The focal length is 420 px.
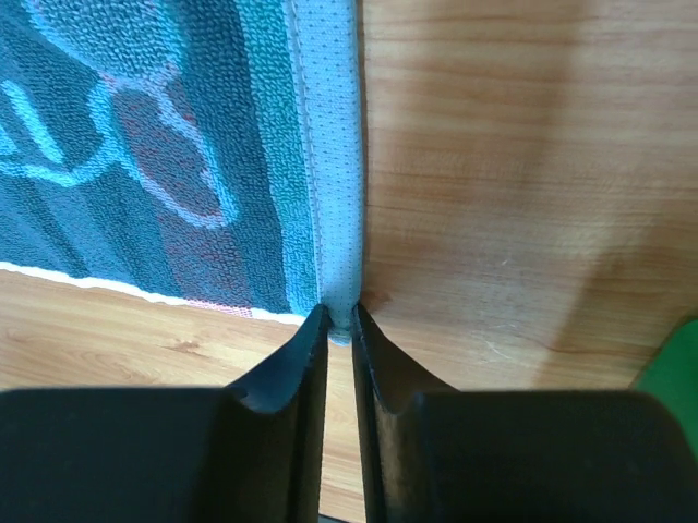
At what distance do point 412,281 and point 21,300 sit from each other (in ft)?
0.688

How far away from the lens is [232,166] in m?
0.119

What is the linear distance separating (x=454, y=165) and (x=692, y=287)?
0.226 ft

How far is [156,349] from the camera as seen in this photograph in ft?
0.698

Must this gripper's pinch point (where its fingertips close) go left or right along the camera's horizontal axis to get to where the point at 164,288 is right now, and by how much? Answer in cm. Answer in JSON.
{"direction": "left", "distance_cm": 7.1}

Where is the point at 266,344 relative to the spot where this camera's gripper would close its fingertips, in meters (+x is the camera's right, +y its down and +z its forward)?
(-0.032, 0.016, 0.032)

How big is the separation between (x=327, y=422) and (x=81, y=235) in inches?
5.55

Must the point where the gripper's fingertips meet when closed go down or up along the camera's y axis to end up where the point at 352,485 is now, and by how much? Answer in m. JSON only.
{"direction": "down", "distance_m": 0.122}

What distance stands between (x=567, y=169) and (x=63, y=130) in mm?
140

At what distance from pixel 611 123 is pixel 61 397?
10.2 cm

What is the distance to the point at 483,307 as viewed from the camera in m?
0.131

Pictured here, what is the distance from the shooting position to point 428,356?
0.511 ft

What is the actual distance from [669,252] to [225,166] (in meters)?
0.117

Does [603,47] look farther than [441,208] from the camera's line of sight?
No

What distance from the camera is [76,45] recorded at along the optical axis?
0.105m

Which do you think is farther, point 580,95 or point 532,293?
point 532,293

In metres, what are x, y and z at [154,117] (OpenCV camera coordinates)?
(-0.052, -0.039, 0.114)

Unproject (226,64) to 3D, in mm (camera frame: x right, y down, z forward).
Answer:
(-28, -46, 99)

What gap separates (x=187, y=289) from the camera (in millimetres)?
165

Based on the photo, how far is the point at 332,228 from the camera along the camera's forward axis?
12.4 centimetres

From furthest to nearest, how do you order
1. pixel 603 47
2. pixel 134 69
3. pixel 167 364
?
pixel 167 364, pixel 134 69, pixel 603 47

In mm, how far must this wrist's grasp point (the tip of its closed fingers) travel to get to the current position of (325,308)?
7

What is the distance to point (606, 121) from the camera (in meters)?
0.087

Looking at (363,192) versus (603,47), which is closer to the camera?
(603,47)

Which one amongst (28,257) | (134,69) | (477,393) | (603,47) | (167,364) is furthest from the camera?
(167,364)

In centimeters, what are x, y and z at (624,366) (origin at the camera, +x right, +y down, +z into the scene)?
(8.8, 3.4, 13.1)

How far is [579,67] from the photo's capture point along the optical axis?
82 millimetres
